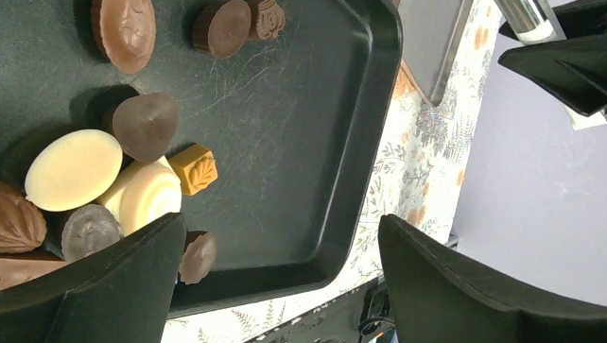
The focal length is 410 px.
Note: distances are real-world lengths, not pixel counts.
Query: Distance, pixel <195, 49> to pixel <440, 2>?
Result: About 356 mm.
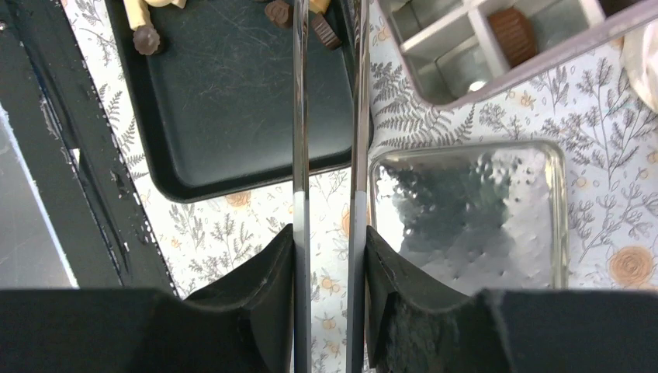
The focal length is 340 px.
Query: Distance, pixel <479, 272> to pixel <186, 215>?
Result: About 325 mm.
